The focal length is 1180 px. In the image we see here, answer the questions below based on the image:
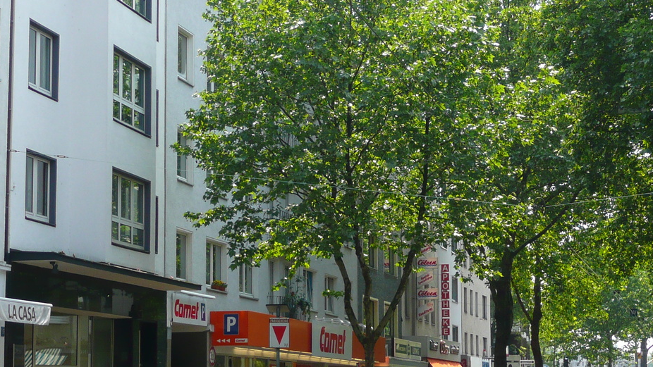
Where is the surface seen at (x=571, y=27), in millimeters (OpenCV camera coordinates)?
(6943, -4417, 33308)

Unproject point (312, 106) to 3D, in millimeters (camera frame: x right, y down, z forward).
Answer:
(-357, -1915, 29544)

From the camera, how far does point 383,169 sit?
28.4m

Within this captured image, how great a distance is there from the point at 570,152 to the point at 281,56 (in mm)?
10912

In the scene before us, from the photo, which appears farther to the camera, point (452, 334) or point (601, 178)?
point (452, 334)

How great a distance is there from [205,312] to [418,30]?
9736 millimetres

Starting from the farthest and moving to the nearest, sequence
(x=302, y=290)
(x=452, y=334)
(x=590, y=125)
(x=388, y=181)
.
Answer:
(x=452, y=334)
(x=302, y=290)
(x=590, y=125)
(x=388, y=181)

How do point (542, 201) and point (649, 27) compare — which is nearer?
point (649, 27)

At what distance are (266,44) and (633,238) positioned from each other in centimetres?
1491

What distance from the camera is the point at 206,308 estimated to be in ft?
107

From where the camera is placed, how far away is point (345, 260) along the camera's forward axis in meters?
48.3

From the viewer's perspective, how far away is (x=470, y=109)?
96.1 feet

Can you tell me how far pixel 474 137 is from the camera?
28.9m

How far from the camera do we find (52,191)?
25.8 meters

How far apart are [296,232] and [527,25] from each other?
12.1m

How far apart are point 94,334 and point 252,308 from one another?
9.58m

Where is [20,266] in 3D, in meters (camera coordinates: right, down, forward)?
(-6.17, 1.68, 24.07)

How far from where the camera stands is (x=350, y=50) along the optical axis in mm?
29189

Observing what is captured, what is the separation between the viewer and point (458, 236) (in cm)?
2983

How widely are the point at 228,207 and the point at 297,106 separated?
344cm

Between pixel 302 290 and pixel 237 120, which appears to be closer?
pixel 237 120

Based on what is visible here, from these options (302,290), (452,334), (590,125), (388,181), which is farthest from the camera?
(452,334)

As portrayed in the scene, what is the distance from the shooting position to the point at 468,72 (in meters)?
29.7
